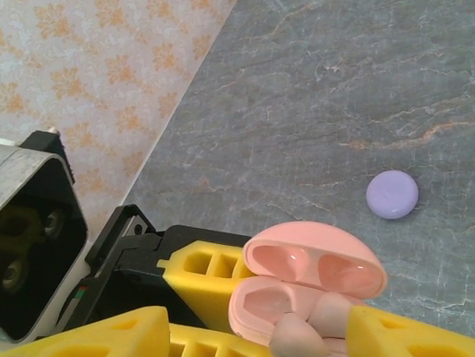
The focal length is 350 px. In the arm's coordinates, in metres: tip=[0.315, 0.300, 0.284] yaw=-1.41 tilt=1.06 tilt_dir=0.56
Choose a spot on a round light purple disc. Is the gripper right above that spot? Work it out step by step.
Round light purple disc: pixel (392, 190)
Going straight down, the gripper lands at: (284, 326)
Gap right in the image ≈ -0.009 m (measured in the arm's xy plane; from this camera angle, the point appears right of the landing spot)
Gap up in the image ≈ 0.144 m
Image right, in the arm's axes = (cos(yaw), sin(yaw)) = (cos(-1.41), sin(-1.41)) = (0.160, -0.987)
Image up, in the arm's axes = (-sin(yaw), cos(yaw)) = (0.987, 0.160)
Move = gap right · image right + gap up · image up = -0.009 · (0.160, -0.987) + 0.144 · (0.987, 0.160) = (0.141, 0.032) m
Target = tip + move = (0.315, 0.300) + (0.141, 0.032) = (0.456, 0.332) m
Length of the move = √(0.141² + 0.032²) = 0.145 m
Lined up (within 0.02 m)? 0.145 ≥ 0.02, so no
